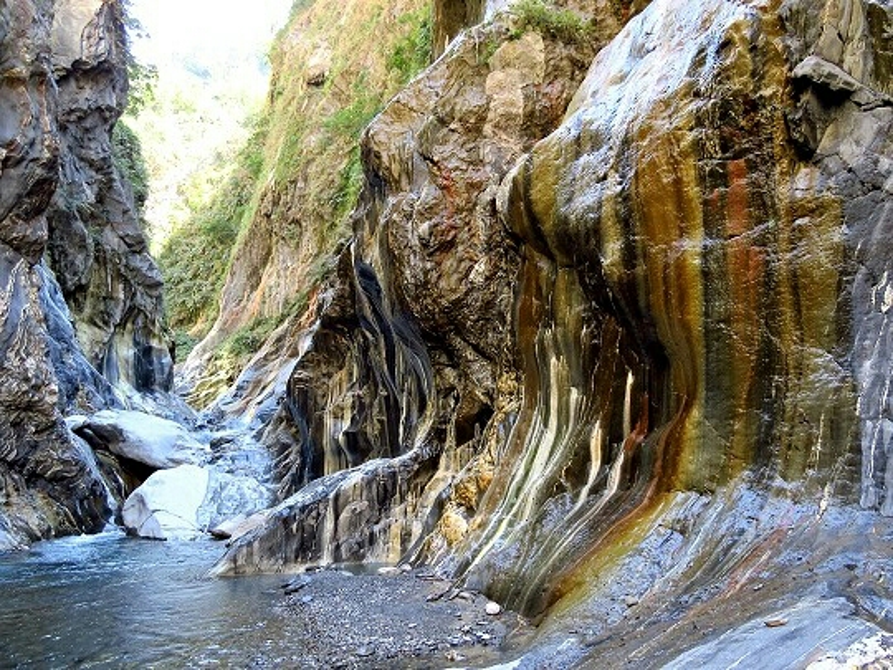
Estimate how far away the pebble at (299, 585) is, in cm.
817.6
